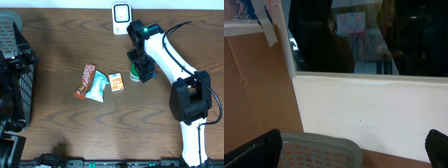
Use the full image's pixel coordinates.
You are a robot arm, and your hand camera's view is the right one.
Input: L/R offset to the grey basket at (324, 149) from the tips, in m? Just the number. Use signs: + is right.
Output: -0.083
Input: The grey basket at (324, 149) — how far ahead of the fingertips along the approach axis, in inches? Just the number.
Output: 9.5
